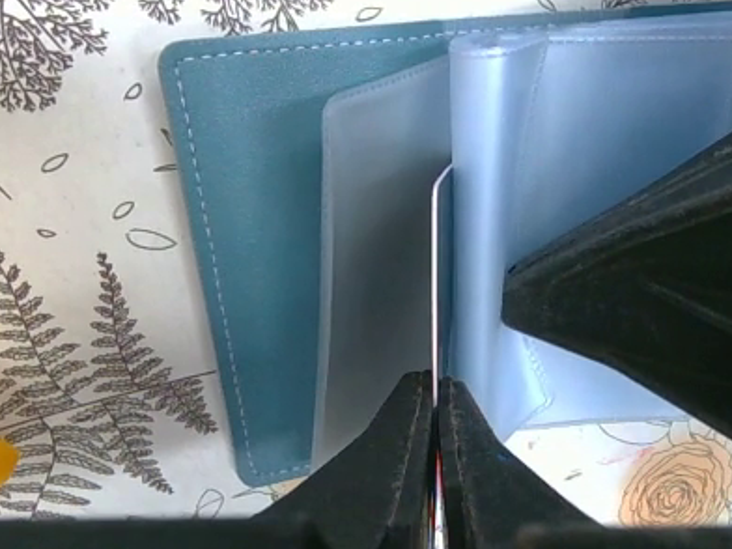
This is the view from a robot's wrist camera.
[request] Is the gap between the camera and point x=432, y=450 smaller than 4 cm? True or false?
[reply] false
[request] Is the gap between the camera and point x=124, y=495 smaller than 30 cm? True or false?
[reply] true
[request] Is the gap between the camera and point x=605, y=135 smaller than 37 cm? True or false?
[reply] true
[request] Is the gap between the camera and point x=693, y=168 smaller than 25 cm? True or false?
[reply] true
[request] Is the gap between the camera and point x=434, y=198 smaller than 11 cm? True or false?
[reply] false
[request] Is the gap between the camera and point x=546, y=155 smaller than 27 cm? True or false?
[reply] true
